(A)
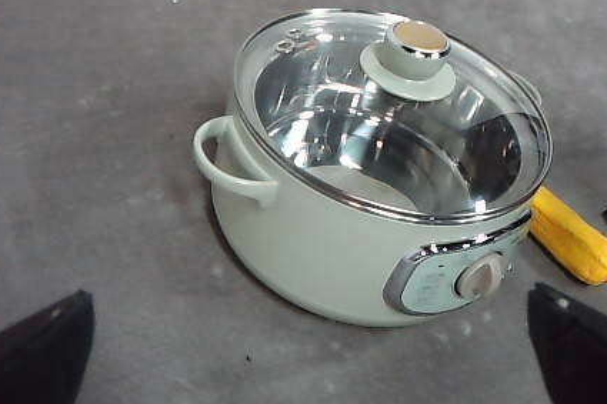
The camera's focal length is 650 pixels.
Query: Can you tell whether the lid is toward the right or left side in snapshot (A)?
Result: right
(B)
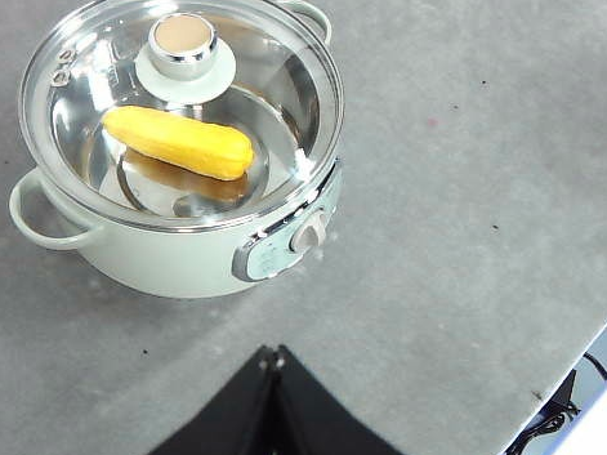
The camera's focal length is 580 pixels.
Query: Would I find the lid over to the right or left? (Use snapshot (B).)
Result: left
